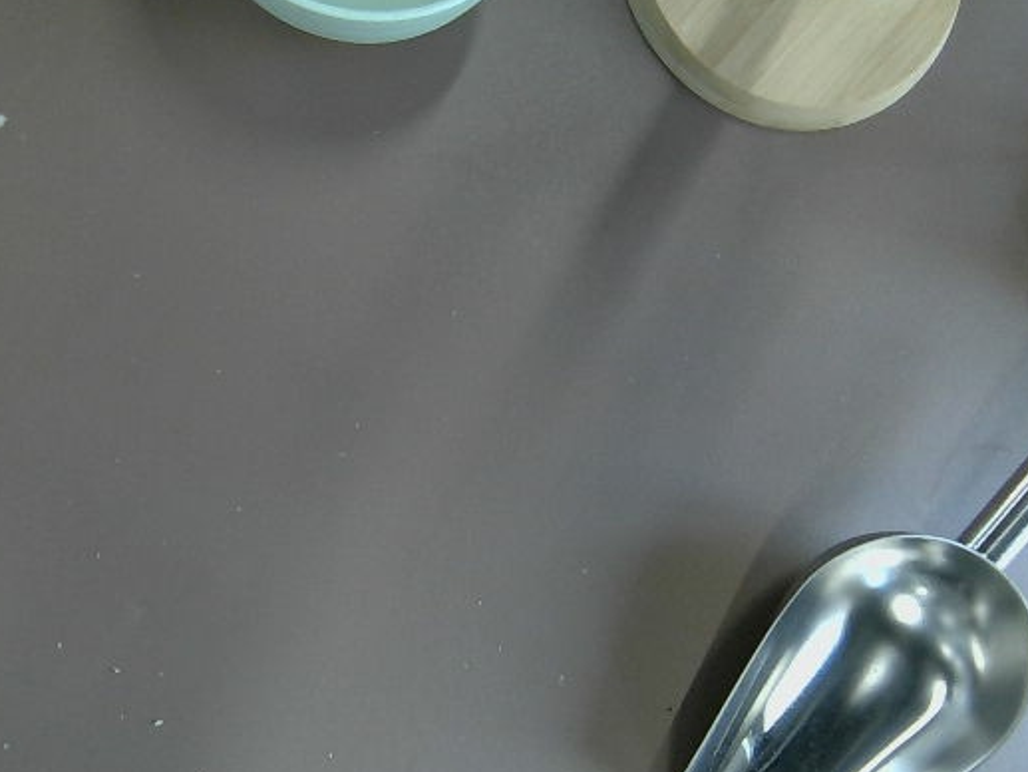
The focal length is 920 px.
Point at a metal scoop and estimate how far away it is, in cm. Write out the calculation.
Position in the image: (891, 673)
Edges: (820, 567), (972, 766)
Span in pixels = √((972 - 820)² + (766 - 567)²) = 250 px
Physical span ≈ 9.5 cm
Depth = focal length · physical span / span in pixels = 920 · 9.5 / 250 = 35.0 cm
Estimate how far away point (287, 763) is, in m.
0.345
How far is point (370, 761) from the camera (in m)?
0.349
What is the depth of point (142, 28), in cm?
35.2
